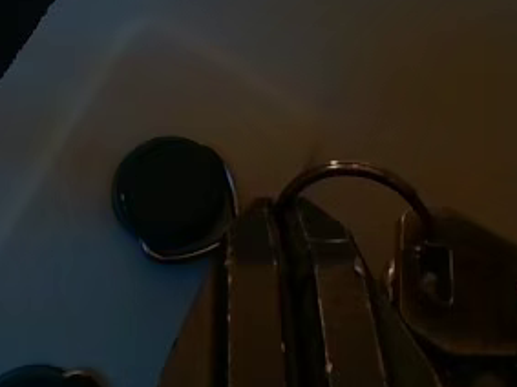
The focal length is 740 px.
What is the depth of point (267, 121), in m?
0.135
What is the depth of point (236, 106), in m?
0.135
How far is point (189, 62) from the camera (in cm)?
13.6
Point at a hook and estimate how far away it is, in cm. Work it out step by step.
Location: (174, 192)
Edge pixels: (155, 140), (194, 257)
Apparent span = √((194 - 155)² + (257 - 140)²) = 123 px
Real span ≈ 2.1 cm
Distance from the camera = focal length · real span / apparent span = 740 · 2.1 / 123 = 12.6 cm
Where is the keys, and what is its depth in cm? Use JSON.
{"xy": [514, 316], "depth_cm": 10.7}
